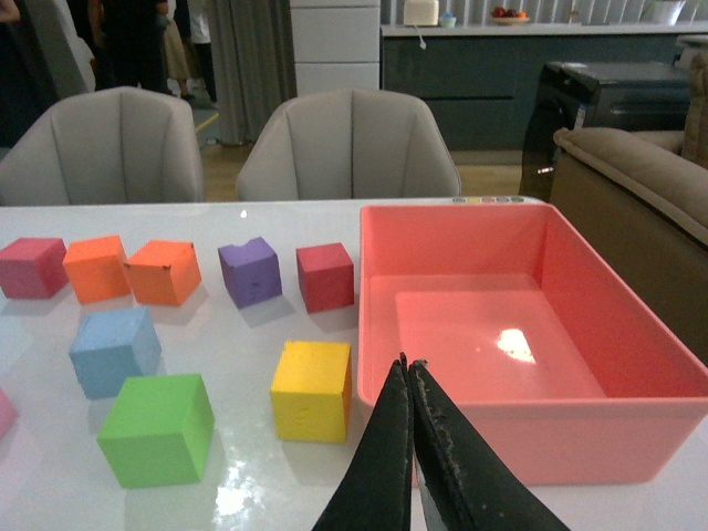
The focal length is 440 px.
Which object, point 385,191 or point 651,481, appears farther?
point 385,191

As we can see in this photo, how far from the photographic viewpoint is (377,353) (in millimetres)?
482

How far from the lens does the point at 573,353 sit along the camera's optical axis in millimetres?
471

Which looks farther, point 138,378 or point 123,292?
point 123,292

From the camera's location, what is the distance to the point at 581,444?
312mm

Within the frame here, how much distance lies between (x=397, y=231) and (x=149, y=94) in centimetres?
70.6

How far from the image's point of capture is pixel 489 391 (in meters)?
0.432

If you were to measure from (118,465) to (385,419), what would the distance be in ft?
1.107

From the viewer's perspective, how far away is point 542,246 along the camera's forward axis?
0.574 meters

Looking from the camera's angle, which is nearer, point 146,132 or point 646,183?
point 146,132

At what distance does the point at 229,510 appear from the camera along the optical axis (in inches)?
13.20

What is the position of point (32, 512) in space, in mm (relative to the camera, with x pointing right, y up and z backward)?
(-247, -186, -335)

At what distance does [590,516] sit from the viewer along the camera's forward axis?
1.073 feet

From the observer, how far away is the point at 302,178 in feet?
3.453

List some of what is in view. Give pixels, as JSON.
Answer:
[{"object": "pink bin", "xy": [532, 426]}]

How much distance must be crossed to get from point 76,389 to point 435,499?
18.73 inches

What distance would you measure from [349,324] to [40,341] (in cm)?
35.9

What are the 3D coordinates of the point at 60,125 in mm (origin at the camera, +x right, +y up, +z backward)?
(-646, 319, -957)
